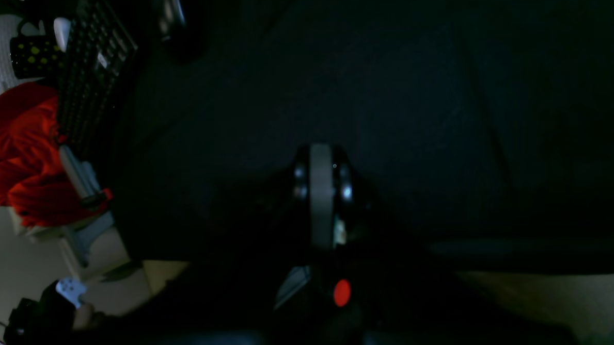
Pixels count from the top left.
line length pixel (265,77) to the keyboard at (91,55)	37.0 cm
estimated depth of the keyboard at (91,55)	46.4 cm
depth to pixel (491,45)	14.8 cm
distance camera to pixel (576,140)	13.5 cm
